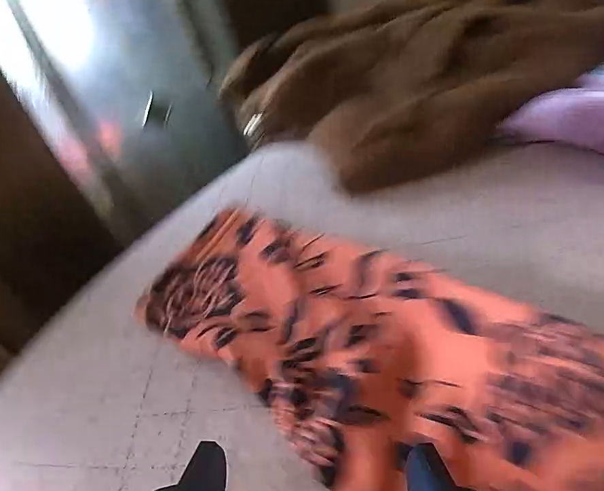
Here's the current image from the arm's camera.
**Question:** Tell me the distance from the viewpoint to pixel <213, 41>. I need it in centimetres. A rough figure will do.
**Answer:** 63 cm

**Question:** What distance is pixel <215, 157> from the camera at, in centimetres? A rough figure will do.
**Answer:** 73 cm

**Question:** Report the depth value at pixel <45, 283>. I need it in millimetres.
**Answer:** 574 mm

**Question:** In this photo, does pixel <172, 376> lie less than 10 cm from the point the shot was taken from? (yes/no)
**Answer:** no

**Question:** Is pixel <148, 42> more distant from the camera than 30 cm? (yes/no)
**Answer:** yes

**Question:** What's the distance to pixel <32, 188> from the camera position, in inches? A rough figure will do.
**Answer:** 20 in

